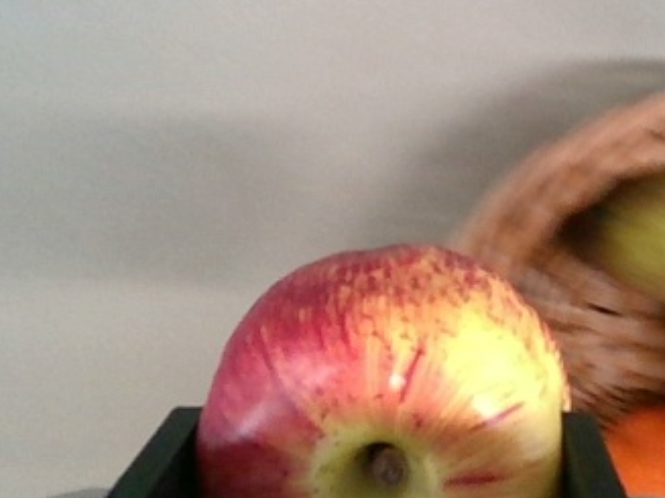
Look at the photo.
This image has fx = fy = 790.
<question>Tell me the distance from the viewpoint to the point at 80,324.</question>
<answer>~36.9 cm</answer>
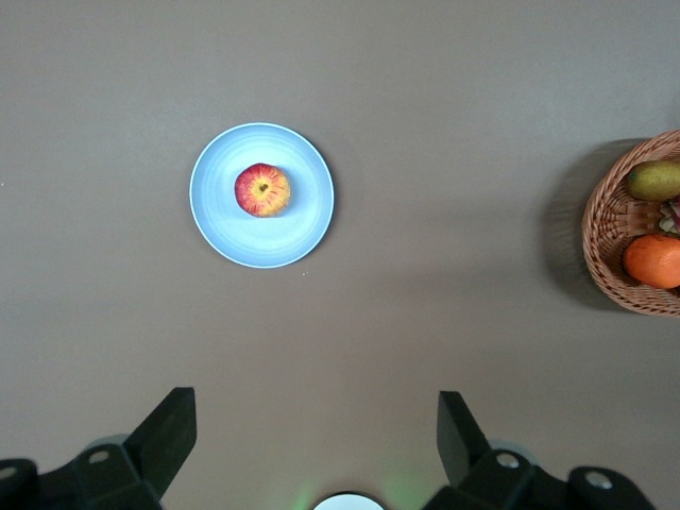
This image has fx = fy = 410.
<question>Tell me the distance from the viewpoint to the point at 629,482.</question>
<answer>~9.7 cm</answer>
